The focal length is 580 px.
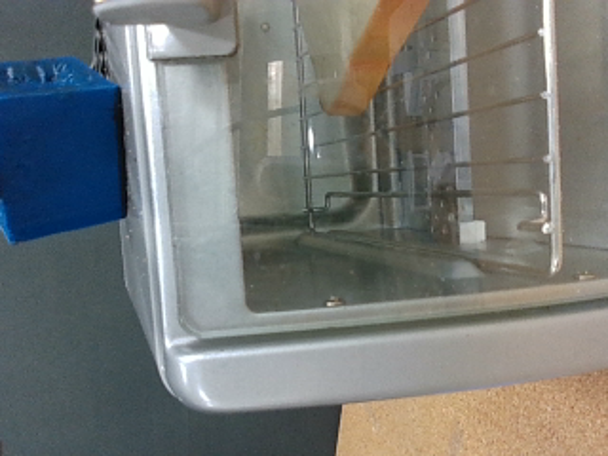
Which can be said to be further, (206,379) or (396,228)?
(396,228)

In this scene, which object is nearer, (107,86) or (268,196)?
(107,86)

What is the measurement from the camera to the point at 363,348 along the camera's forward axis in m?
0.159

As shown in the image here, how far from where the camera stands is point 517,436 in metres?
0.405

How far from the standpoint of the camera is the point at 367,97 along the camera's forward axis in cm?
26.5

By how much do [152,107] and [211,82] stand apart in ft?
0.055

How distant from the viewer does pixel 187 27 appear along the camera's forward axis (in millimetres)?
148

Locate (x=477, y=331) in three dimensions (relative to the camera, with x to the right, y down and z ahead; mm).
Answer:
(46, 29, 164)

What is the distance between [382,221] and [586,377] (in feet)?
0.494

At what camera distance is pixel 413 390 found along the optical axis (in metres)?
0.161

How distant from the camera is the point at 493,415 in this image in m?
0.429

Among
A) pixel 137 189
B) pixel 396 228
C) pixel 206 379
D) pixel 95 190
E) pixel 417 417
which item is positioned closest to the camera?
pixel 206 379

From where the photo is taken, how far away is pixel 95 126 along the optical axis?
190mm

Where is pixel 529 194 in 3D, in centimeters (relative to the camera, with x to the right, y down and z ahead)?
(6.7, -1.0, 18.2)

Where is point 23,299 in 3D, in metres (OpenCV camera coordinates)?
(-0.271, 0.068, 0.548)

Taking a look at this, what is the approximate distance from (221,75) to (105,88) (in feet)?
0.176

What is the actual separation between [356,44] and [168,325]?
0.139 meters

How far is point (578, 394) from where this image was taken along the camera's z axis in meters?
0.349

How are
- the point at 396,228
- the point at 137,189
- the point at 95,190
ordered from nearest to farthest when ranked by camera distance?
1. the point at 137,189
2. the point at 95,190
3. the point at 396,228

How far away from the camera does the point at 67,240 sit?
0.549 meters

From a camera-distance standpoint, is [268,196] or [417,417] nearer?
[268,196]

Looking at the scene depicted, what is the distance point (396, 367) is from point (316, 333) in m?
0.024

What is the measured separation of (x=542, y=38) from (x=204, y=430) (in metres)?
0.580
